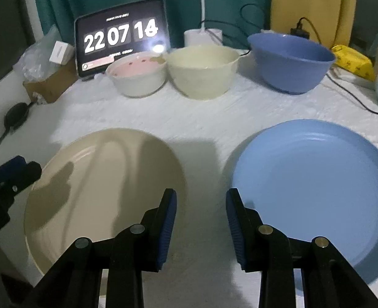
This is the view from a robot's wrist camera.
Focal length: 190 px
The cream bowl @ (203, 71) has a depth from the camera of 9.5 in.
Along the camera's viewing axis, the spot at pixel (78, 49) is 14.7 in out.
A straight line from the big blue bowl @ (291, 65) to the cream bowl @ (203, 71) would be 5.1 in long.
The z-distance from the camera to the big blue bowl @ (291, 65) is 8.8 in.
